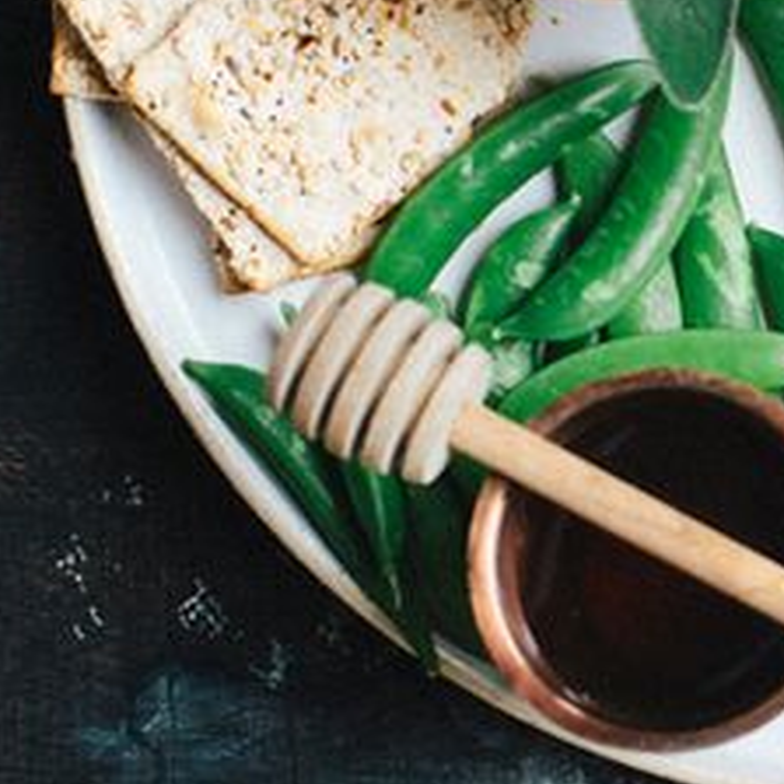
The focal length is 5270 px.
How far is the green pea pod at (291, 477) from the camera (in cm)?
92.0
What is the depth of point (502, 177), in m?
0.916
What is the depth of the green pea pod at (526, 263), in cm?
92.2
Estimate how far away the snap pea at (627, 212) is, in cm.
91.4
